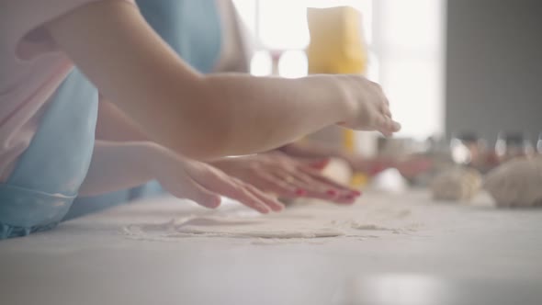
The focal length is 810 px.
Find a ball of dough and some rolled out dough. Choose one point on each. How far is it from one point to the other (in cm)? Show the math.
Ball of dough: at (457, 185), depth: about 141.9 cm
Rolled out dough: at (231, 228), depth: about 103.2 cm
Gap across the image: about 37.7 cm
Depth gap = 141.9 - 103.2 = 38.7 cm
Straight-line distance = sqrt(gap across the image^2 + depth gap^2) = sqrt(37.7^2 + 38.7^2) = 54.0 cm
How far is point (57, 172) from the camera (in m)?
0.975
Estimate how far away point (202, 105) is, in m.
0.850
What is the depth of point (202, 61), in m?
1.702
